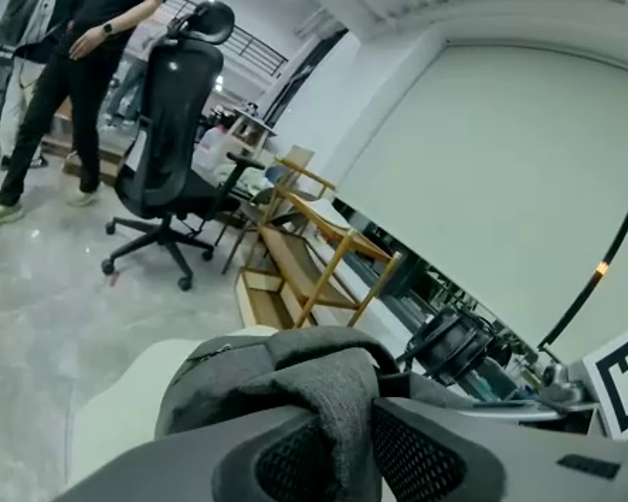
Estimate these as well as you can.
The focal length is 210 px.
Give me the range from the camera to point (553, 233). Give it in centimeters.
53.6 cm
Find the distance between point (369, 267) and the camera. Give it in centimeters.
168.1 cm
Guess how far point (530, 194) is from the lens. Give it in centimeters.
64.7 cm
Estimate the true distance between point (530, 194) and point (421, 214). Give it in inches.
21.8 in
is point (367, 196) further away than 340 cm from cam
no
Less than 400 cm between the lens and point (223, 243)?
yes
